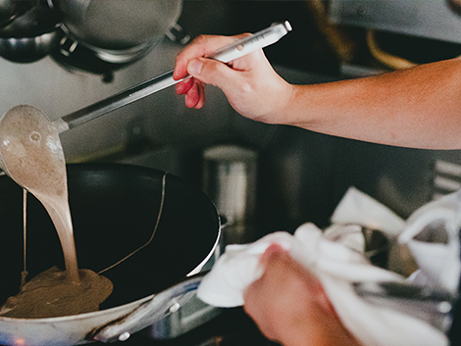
Query: Estimate depth: the metal canister at <231, 188>. [cm] Format: JSON
Result: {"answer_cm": 111.3}
Query: How long would a straight line from the frying pan at <105, 227> to the metal canister at <231, 188> be? [cm] Format: JSON
Result: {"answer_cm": 24.5}
Query: From where this photo was taken, how far away is the frying pan at <105, 227>? [cm] Format: JSON
Result: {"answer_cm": 93.9}
Query: How distant is the spot at pixel <124, 285> from the ladle at <44, 145>? [cm] Format: JSON
Result: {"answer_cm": 18.2}
Query: Which sits closer to the camera, the spot at pixel <102, 66> or the ladle at <44, 145>, in this frame? Format: JSON
Result: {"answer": "ladle at <44, 145>"}
Query: Is the spot at pixel <124, 285> in front of the spot at pixel <350, 34>, as seen from the camera? Format: JSON
Result: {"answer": true}
Query: is the camera less than 130 centimetres away from the spot at pixel <102, 204>
Format: JSON
Result: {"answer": true}
